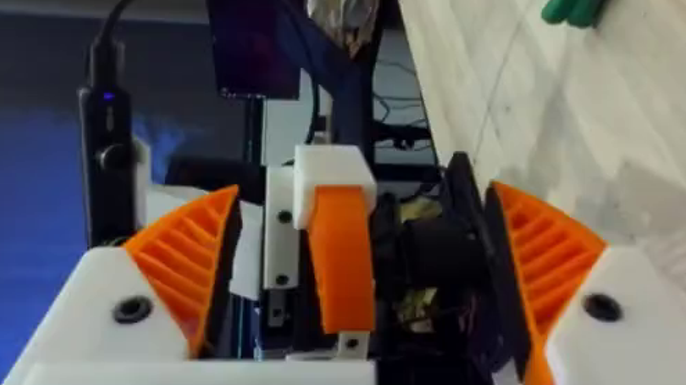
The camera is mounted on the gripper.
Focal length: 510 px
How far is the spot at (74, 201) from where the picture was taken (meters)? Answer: Around 2.4 m.
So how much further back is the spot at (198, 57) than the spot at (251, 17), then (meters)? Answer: Around 1.2 m.
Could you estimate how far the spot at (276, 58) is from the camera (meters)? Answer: Around 2.1 m.
